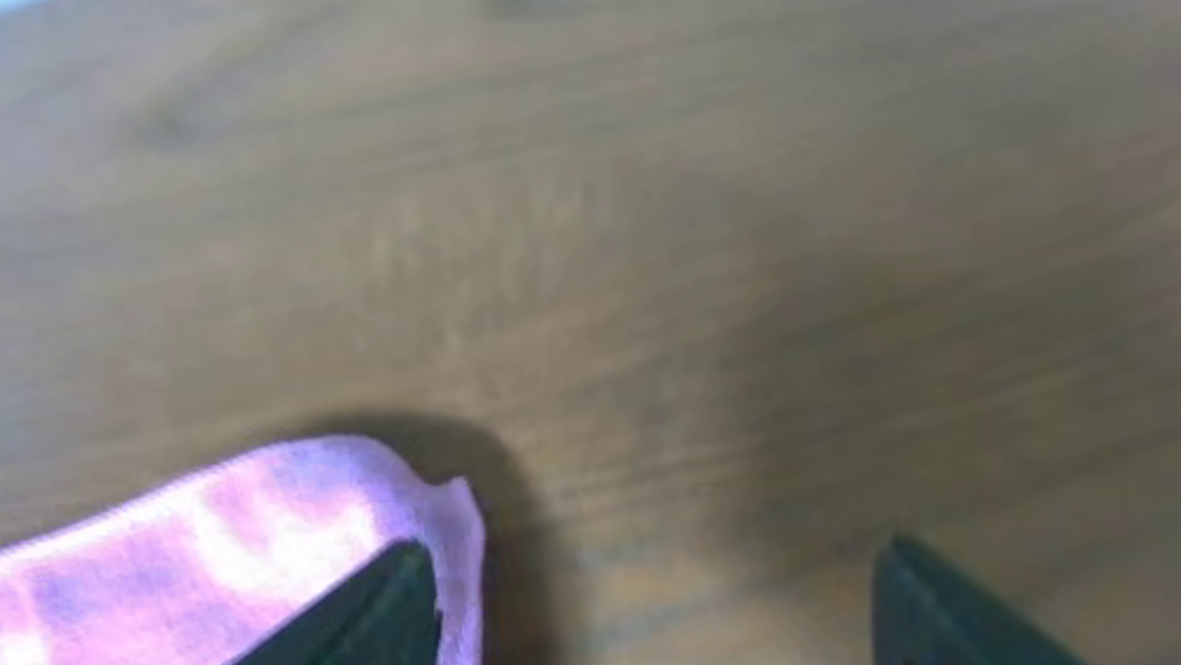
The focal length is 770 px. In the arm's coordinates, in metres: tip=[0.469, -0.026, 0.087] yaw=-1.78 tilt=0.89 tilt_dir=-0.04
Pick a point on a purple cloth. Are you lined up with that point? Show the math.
Purple cloth: pixel (76, 628)
Where the gripper would land if lowered vertically: (725, 639)
Error right in the picture ≈ -0.180 m
Error up in the picture ≈ 0.002 m
Picture right, in the arm's axes = (cos(yaw), sin(yaw)) = (cos(-1.78), sin(-1.78)) = (-0.208, -0.978)
Picture up, in the arm's axes = (-sin(yaw), cos(yaw)) = (0.978, -0.208)
Move = error right · picture right + error up · picture up = -0.180 · (-0.208, -0.978) + 0.002 · (0.978, -0.208) = (0.039, 0.176) m
New position = tip + move = (0.469, -0.026) + (0.039, 0.176) = (0.508, 0.150) m
Length of the move = √(0.039² + 0.176²) = 0.180 m
Lined up (within 0.02 m)? 0.180 ≥ 0.02, so no
